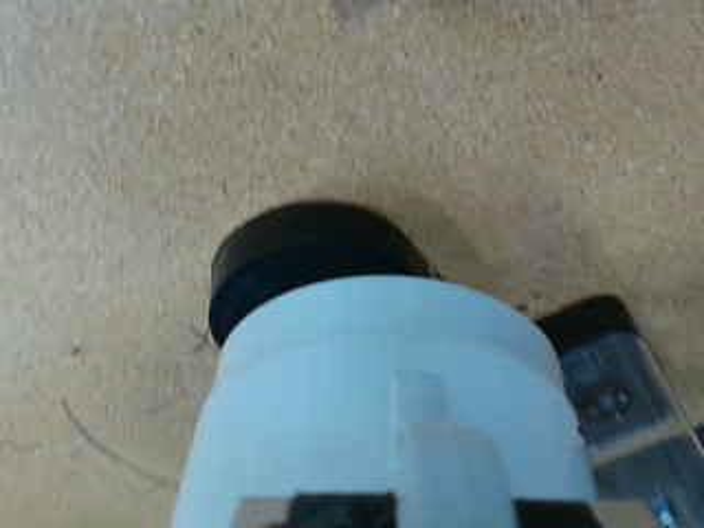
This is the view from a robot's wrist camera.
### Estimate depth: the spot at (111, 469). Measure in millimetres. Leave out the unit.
507

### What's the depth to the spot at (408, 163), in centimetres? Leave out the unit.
33.5

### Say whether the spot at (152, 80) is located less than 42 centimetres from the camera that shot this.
Yes.

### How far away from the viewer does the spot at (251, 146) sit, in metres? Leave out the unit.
0.320

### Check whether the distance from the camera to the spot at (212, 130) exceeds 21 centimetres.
Yes.

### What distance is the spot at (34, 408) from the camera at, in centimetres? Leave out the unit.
44.7

